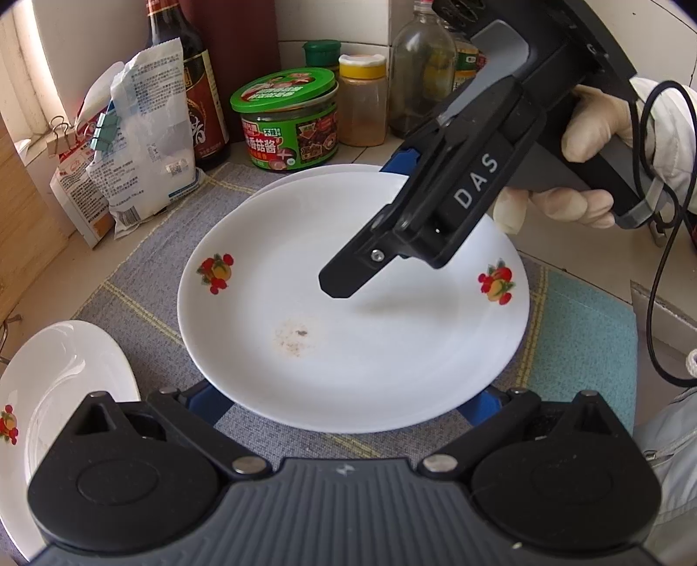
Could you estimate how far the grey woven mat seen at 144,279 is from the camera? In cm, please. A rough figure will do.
23 cm
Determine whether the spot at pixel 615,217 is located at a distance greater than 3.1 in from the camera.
yes
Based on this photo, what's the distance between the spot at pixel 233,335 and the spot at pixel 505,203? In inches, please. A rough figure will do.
6 in
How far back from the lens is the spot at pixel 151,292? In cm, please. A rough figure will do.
22 cm
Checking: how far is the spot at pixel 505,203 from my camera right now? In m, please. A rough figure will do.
0.16 m
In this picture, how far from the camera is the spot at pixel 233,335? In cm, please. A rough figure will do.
15 cm
